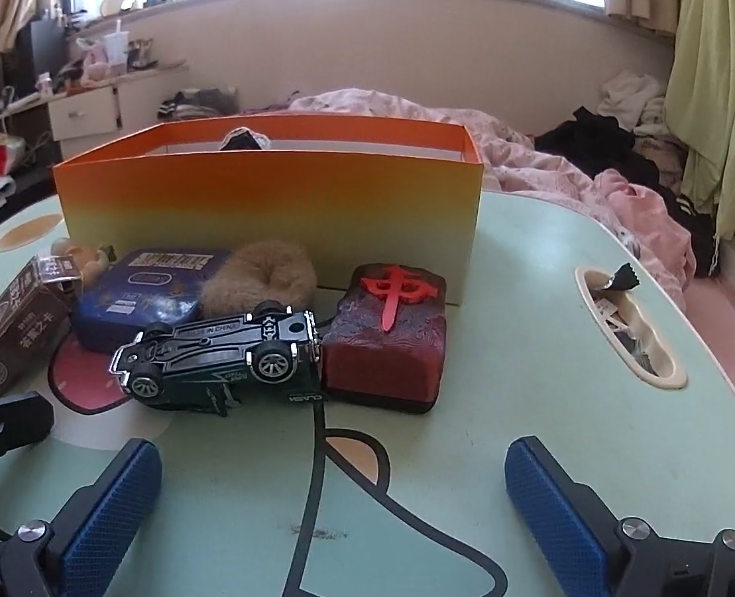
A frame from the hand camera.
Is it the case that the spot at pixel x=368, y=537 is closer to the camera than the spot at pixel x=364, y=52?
yes
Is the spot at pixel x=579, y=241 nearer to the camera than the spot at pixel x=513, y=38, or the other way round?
the spot at pixel x=579, y=241
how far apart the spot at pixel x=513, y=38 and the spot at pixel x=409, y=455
1410 mm
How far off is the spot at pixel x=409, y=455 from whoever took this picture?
121 mm
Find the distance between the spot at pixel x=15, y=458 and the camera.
98 mm
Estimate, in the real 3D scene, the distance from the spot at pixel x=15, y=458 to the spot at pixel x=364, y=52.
1457 mm
